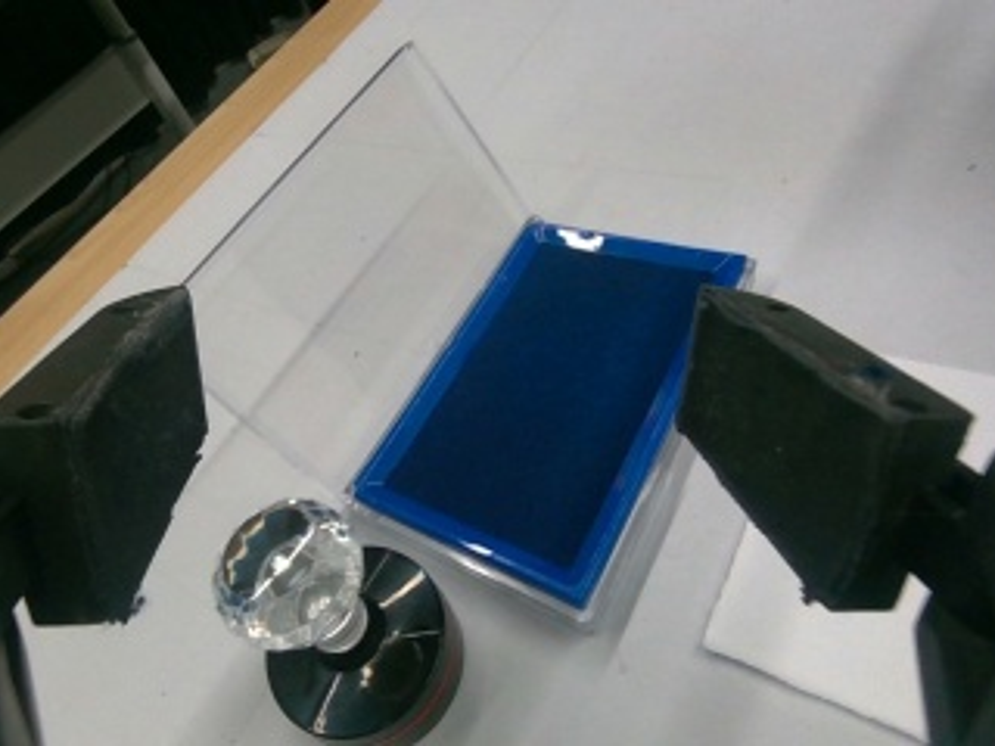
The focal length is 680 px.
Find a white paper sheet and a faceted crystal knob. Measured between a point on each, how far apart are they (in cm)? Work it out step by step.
White paper sheet: at (841, 654), depth ≈ 16.4 cm
Faceted crystal knob: at (290, 607), depth ≈ 14.0 cm
Gap across the image ≈ 13.2 cm
Depth gap = 16.4 - 14.0 = 2.4 cm
Total distance = √(gap across the image² + depth gap²) = √(13.2² + 2.4²) = 13.4 cm
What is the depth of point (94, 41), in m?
1.544
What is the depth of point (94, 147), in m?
1.613
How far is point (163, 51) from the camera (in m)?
1.864
